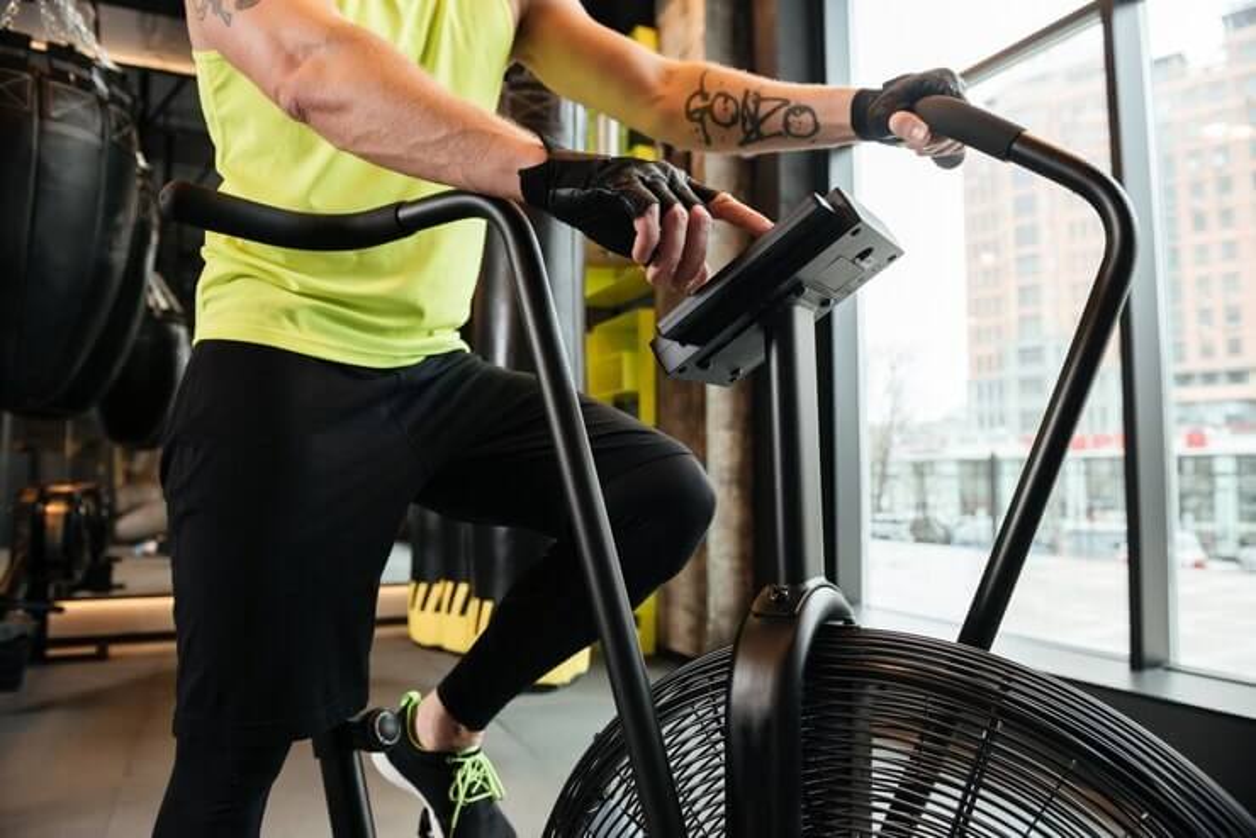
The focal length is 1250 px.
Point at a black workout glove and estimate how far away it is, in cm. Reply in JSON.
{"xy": [608, 194], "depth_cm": 108.3}
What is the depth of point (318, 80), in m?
1.278
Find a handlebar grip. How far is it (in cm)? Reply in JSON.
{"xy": [279, 221], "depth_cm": 132.9}
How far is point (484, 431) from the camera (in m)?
1.618
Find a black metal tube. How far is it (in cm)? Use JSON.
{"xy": [576, 497], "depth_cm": 113.8}
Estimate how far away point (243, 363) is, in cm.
147.3
